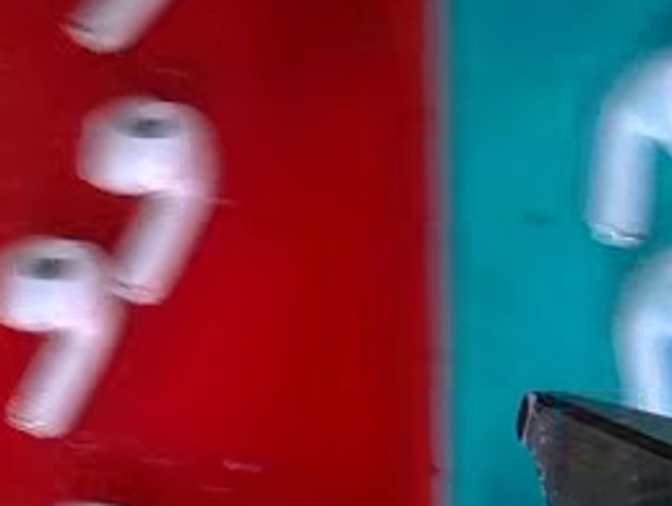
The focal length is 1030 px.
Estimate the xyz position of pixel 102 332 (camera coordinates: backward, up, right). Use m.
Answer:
(-0.172, -0.014, -0.040)

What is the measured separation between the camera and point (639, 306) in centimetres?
18.5

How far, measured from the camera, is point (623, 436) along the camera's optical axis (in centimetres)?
9.1

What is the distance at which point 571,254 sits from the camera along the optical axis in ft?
0.611

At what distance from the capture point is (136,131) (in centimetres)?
16.8

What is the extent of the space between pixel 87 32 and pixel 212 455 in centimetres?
7.7

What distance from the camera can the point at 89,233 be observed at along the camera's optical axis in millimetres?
176

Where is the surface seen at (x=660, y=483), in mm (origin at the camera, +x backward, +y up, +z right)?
(-85, -18, 25)

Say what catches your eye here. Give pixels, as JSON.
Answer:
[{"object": "tray", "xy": [347, 319]}]

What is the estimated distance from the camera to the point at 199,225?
17.8 centimetres

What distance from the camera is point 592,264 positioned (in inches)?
7.35

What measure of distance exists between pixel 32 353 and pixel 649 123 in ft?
0.365

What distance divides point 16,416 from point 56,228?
0.111 feet

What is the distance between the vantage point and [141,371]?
17.5cm

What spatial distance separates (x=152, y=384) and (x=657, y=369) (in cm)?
8.5
